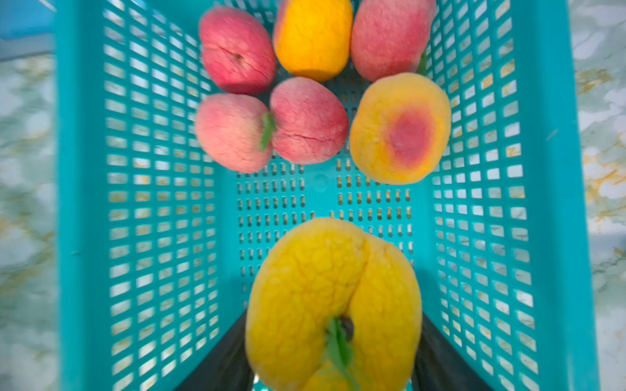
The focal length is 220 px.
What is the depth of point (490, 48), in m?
0.13
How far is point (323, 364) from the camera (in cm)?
6.5
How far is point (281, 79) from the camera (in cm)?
19.4
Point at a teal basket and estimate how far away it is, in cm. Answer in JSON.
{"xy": [172, 225], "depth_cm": 16.3}
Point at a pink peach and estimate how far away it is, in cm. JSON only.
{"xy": [307, 109], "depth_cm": 15.0}
